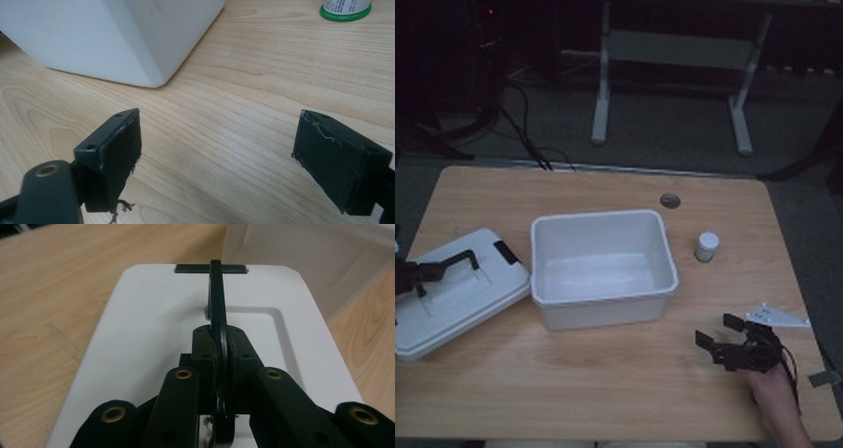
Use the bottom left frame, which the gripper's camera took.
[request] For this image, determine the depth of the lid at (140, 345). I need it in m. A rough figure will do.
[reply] 0.16 metres
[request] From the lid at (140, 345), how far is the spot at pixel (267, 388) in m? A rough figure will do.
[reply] 0.12 metres
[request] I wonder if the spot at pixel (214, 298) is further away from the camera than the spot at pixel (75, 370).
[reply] no
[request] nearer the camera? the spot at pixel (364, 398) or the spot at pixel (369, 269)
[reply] the spot at pixel (369, 269)
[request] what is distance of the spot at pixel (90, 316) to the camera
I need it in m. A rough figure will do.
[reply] 0.23 metres
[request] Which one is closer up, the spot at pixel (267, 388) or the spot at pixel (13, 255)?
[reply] the spot at pixel (267, 388)
